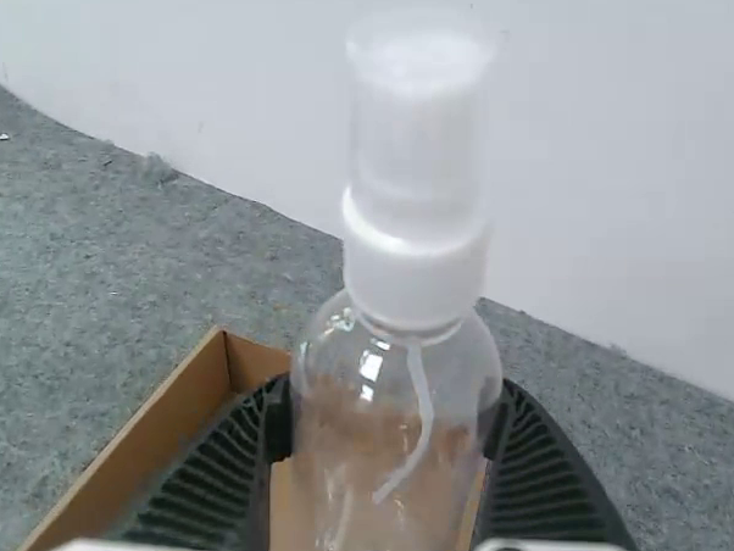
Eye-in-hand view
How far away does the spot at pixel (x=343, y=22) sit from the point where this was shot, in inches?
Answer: approximately 13.7 inches
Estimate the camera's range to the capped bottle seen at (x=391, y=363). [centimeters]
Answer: approximately 10.4 centimeters
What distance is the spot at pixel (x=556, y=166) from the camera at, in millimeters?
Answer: approximately 332 millimeters
